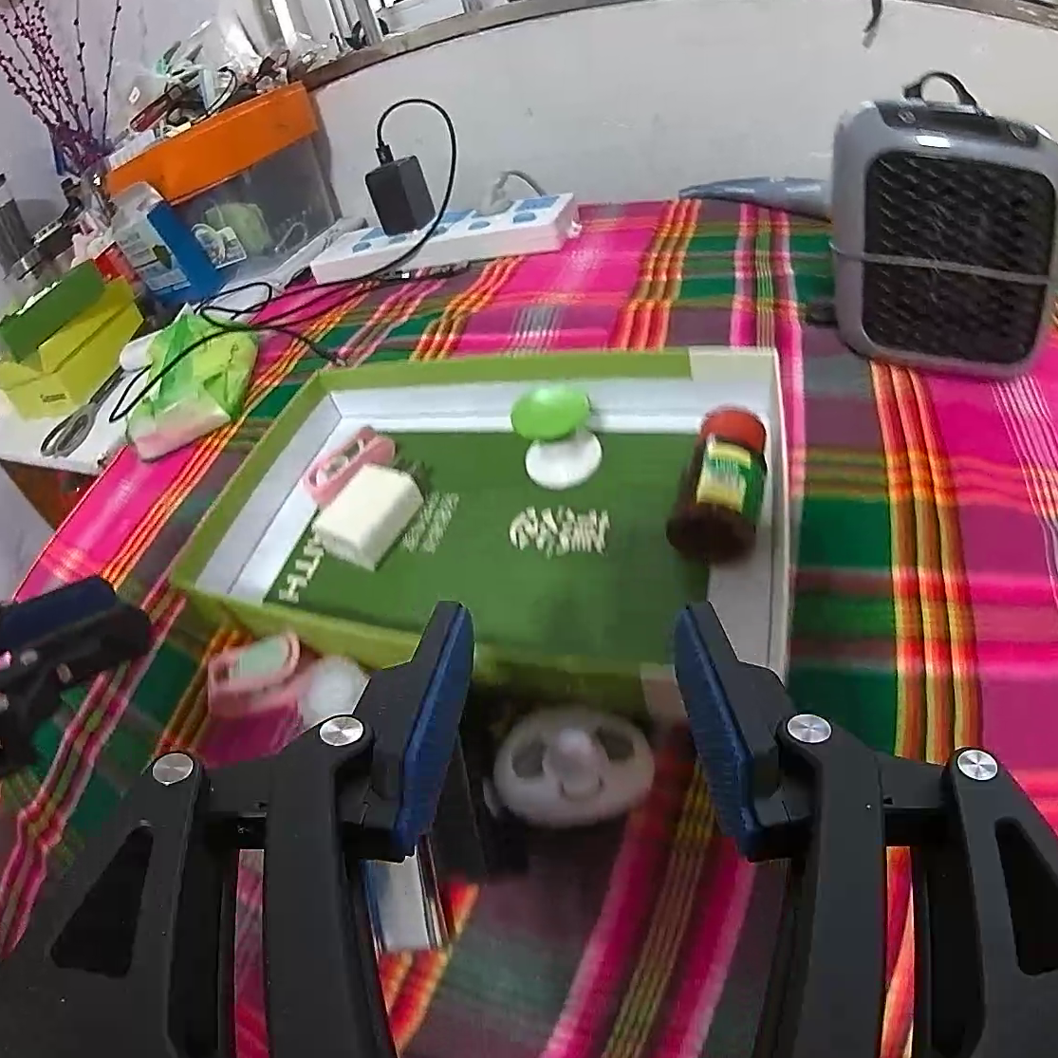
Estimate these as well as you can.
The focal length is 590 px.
To crop this photo so the white round disc stays in but the white cap at pixel <336, 685> is cut off, which side should I trim from, left or right? -> left
If the green-topped white knob is towed to the left on screen, is it being pulled toward the white charger? -> yes
